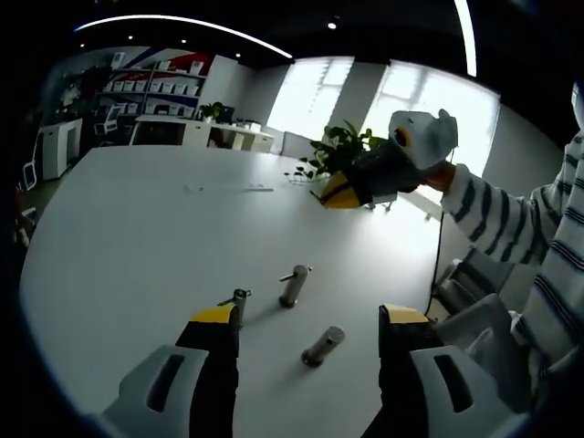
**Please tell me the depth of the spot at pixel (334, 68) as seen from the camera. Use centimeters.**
Its depth is about 272 cm.

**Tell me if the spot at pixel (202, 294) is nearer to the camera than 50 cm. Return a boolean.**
True

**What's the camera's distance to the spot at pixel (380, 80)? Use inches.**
Approximately 84 in.

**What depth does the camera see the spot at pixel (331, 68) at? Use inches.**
The depth is 109 in.

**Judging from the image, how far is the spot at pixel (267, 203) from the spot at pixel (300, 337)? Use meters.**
Close to 0.40 m.

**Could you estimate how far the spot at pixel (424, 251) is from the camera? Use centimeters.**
Looks like 67 cm.

